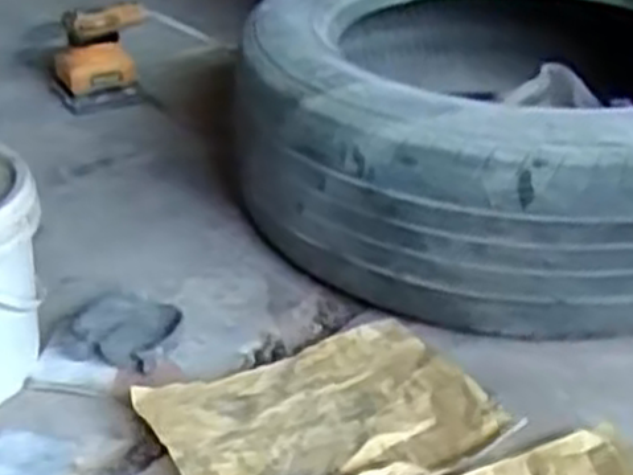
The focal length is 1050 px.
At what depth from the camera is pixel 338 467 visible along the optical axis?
2.620 feet

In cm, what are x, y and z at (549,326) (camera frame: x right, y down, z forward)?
(20.0, 7.7, 93.0)

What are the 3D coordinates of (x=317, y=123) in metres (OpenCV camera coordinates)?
(0.000, -0.098, 0.914)

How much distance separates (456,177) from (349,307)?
19.5 cm

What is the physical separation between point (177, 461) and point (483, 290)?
11.90 inches

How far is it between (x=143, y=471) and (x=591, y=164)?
1.401ft

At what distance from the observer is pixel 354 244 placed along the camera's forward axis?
0.951 meters

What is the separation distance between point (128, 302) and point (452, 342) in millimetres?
293

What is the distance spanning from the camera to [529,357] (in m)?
0.938

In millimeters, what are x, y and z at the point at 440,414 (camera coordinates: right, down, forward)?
(100, 144, 860)

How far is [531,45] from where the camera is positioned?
1.358m

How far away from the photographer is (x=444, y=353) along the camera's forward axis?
93.4 centimetres

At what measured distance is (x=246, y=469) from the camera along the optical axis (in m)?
0.804

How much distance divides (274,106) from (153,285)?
0.211 meters

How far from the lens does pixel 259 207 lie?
1.030 m

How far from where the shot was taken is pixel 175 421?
0.833m

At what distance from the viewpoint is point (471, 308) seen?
92.4cm
